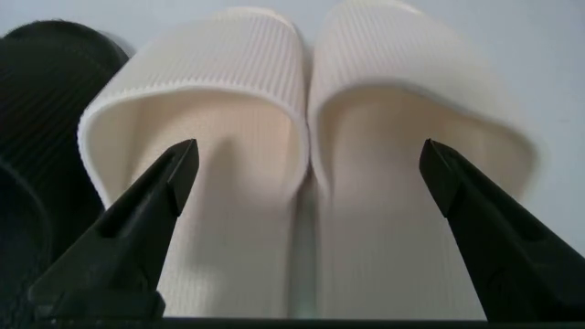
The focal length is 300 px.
> Guess how far the point at column 563, row 90 is from the lens.
~7.3 inches.
> At what distance from the camera does the point at column 547, row 125 appear?
~7.3 inches.
> Not the pixel distance, the real one: how far is the point at column 547, row 125 from the point at column 563, row 90?
~0.9 inches.
